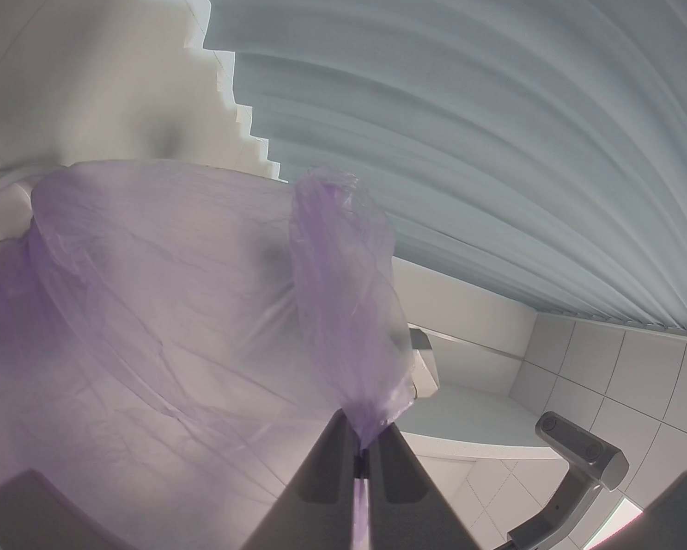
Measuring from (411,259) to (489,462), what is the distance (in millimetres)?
2548

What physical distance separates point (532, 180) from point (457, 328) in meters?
2.086

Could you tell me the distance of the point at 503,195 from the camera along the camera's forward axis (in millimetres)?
659

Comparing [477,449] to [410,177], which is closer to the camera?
[410,177]

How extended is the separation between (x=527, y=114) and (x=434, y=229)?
2.739 ft

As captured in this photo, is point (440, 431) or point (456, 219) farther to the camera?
point (440, 431)

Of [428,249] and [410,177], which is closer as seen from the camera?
[410,177]

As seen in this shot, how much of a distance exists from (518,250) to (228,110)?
1.324m

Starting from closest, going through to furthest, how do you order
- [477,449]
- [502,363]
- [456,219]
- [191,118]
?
1. [191,118]
2. [456,219]
3. [477,449]
4. [502,363]

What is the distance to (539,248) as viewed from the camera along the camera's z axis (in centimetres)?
86.2

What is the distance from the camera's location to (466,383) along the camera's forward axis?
7.669 feet

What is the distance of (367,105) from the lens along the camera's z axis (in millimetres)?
556

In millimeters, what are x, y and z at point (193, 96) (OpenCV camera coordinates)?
(-397, -471, 484)

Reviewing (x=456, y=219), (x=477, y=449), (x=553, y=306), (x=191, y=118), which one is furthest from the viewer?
(x=553, y=306)

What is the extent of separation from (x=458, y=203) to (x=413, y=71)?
57.3cm

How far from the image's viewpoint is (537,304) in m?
1.970

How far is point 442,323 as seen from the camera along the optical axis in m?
2.357

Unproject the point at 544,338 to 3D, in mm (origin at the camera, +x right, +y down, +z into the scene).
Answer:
(2165, 672, 2023)

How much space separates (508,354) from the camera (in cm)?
227.3

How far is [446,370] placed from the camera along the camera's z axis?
236.7 cm

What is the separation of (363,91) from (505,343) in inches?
109.15

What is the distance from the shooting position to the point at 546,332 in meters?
2.028

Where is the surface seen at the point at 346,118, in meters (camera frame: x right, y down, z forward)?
(0.006, -0.432, 0.593)
